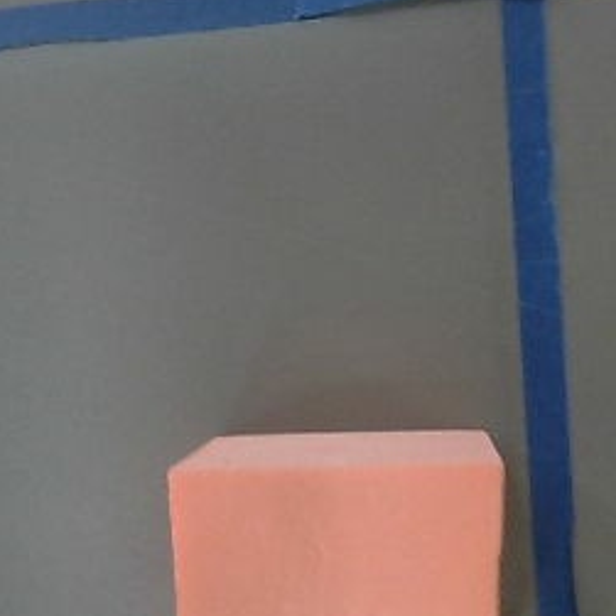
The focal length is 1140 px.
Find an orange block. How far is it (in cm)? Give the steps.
Location: (334, 555)
Opposite edges: (179, 612), (498, 609)
Apparent span = √((498 − 179)² + (612 − 609)²) = 319 px
True span ≈ 5.8 cm
Distance = focal length × true span / apparent span = 1140 × 5.8 / 319 = 20.7 cm
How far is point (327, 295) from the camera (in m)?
0.261
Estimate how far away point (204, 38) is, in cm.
25.8
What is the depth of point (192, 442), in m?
0.265
